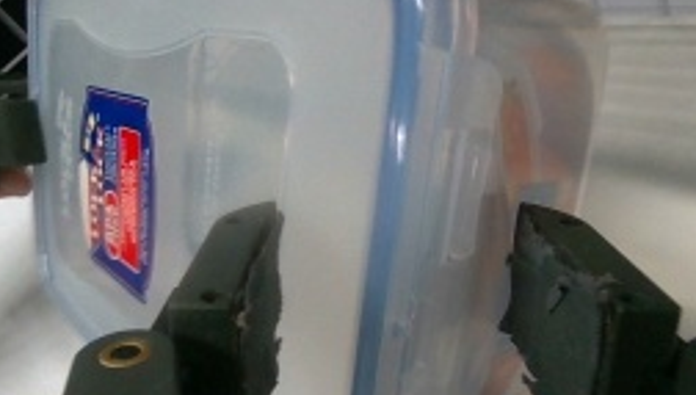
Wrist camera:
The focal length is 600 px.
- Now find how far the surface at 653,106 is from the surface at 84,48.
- 18.9 centimetres
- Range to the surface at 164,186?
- 17.3 centimetres
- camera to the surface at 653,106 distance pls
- 19.7 centimetres
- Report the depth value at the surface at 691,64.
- 20.1 centimetres
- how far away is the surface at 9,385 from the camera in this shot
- 29.4 centimetres
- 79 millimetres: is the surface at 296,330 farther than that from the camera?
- Yes
